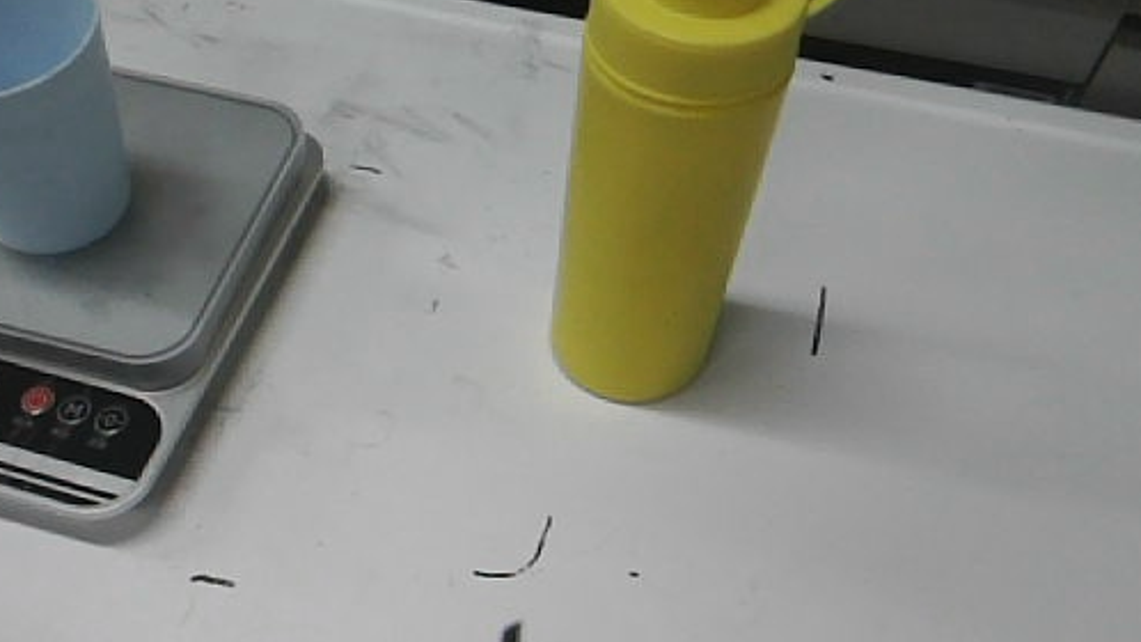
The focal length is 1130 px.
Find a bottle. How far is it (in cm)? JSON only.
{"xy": [695, 19], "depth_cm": 30.9}
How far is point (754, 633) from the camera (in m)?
0.39
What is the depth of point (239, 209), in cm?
44.4
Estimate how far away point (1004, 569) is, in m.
0.41
